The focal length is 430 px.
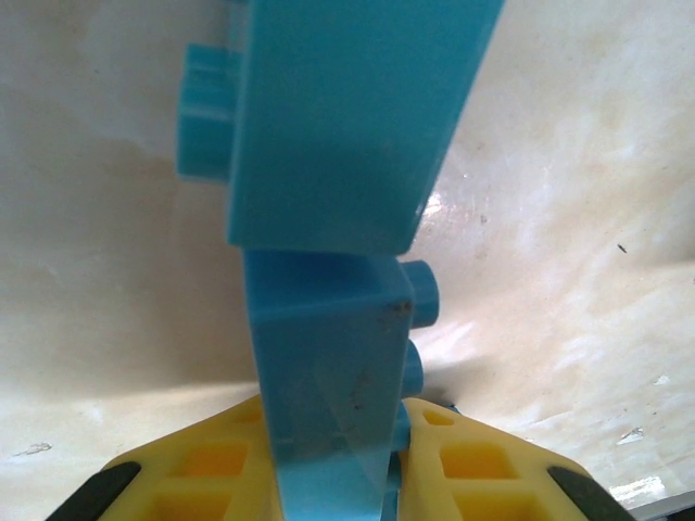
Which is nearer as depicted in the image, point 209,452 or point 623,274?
point 209,452

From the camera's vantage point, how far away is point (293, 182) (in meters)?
0.04

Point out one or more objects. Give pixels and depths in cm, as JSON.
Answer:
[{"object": "blue lego", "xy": [327, 357], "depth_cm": 5.5}]

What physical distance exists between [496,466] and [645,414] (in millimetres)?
145

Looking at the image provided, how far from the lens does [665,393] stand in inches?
6.51

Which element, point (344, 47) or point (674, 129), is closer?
point (344, 47)

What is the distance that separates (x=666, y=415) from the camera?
180mm

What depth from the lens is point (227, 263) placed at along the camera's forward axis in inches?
3.07

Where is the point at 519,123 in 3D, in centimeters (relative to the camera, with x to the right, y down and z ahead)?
(3.2, -2.5, 7.6)

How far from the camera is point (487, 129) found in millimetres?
75

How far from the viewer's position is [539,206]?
89mm

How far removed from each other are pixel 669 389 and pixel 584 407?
4.0 cm

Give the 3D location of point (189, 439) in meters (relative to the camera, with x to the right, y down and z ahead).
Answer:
(-0.025, 0.030, 0.072)

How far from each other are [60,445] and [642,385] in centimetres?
18.5

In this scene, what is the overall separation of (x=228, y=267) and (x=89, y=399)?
1.76 inches

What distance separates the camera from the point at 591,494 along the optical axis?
0.06 m

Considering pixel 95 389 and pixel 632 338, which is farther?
pixel 632 338

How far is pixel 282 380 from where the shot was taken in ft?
0.18
